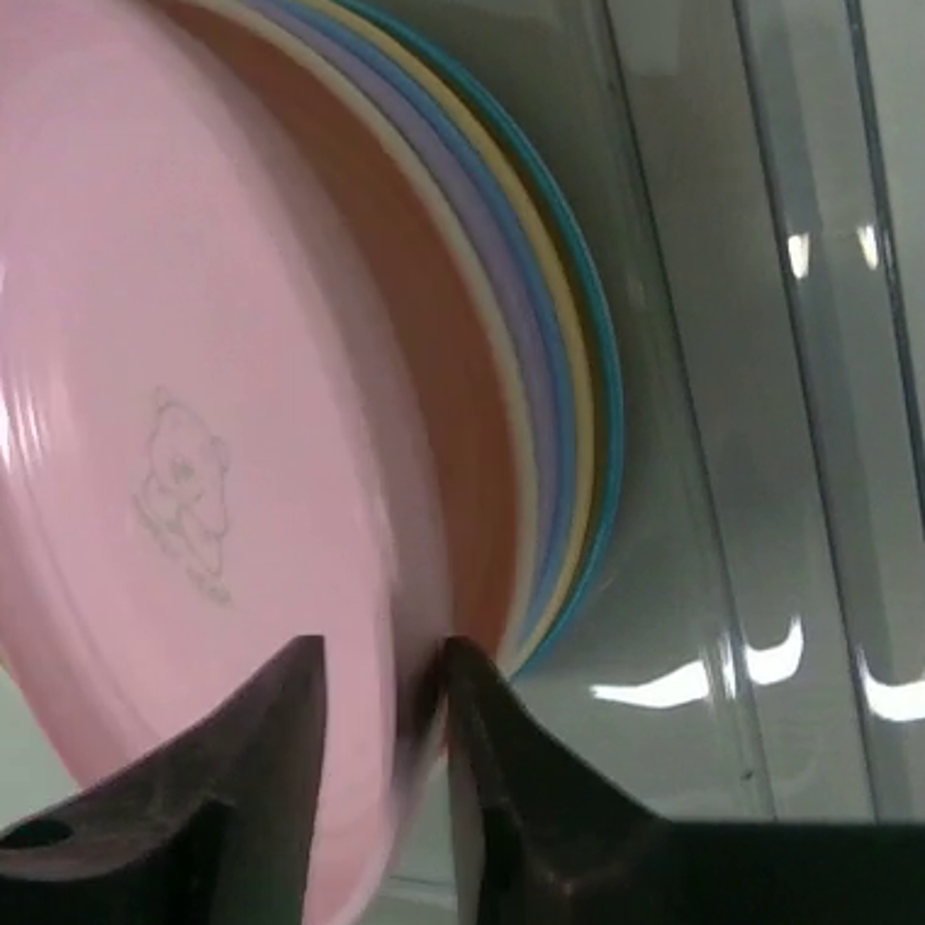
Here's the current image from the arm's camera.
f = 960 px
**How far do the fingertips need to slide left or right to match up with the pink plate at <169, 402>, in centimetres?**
Left 5.2 cm

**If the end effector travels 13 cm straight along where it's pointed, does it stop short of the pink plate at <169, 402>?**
No

